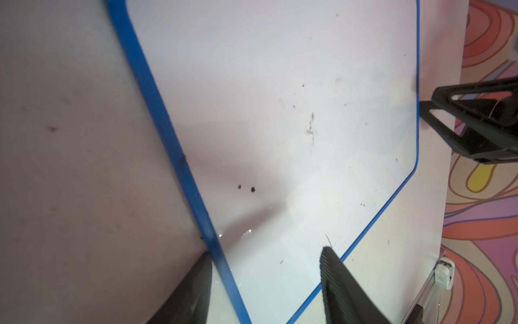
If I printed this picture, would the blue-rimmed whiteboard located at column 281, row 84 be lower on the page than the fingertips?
no
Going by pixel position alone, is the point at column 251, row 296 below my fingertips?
yes
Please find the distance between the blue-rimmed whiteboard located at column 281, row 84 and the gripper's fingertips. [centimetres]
approx. 9.4 cm
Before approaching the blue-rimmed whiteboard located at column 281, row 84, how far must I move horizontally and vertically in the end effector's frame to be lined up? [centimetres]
right by 1.3 cm, then up by 7.6 cm
